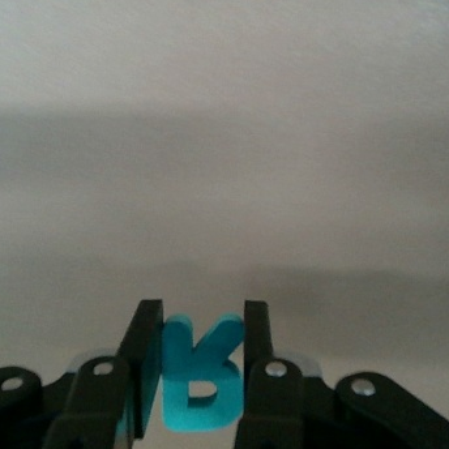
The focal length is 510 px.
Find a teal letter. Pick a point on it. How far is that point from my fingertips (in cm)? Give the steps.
Where the fingertips would meet: pixel (202, 345), depth ≈ 16.4 cm
Teal letter: pixel (197, 372), depth ≈ 14.6 cm
Ahead = object depth − fingertip depth = 14.6 − 16.4 = -1.8 cm
Right of the fingertips ≈ 0.0 cm
Down from the fingertips ≈ 0.1 cm
Total distance = √(ahead² + right² + down²) = √((-1.8)² + 0.0² + 0.1²) = 1.8 cm
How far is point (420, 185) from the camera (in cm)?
19.9
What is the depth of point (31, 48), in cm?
20.4
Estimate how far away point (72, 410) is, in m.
0.096
